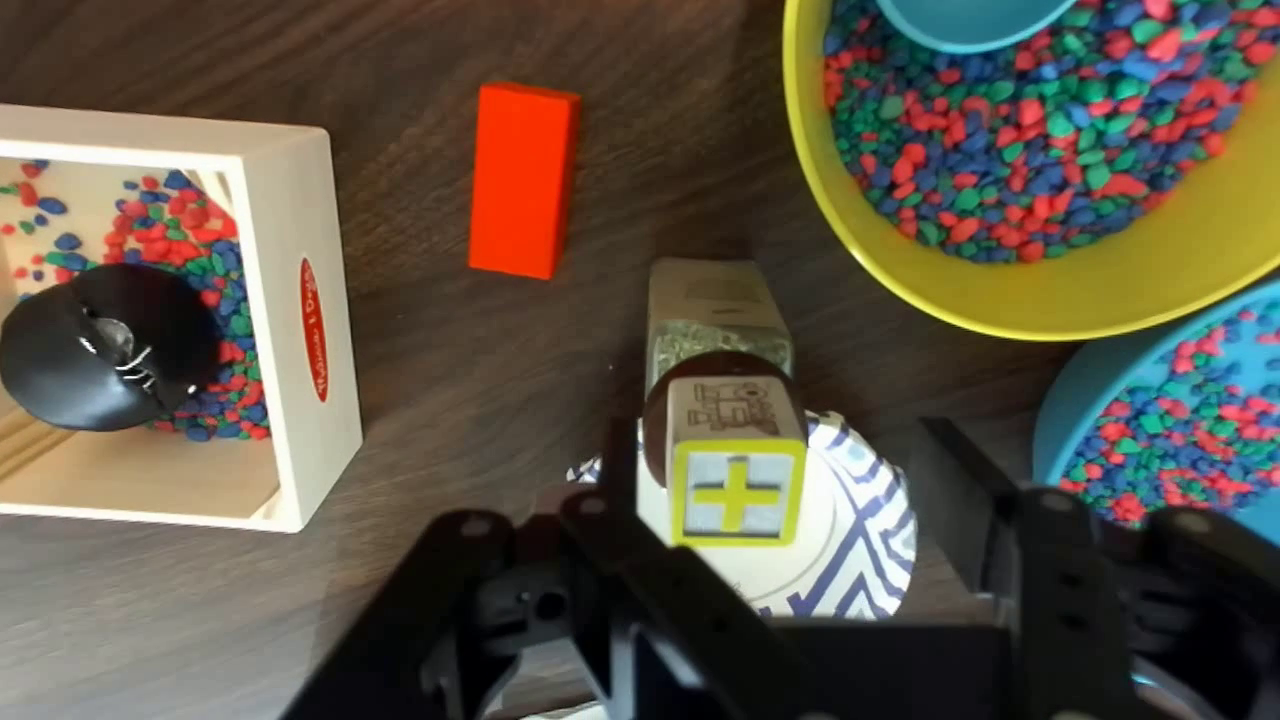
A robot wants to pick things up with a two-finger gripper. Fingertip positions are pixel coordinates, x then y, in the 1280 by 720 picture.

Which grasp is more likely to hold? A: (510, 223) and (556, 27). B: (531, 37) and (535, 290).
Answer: B

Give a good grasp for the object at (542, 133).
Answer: [[455, 162], [600, 186]]

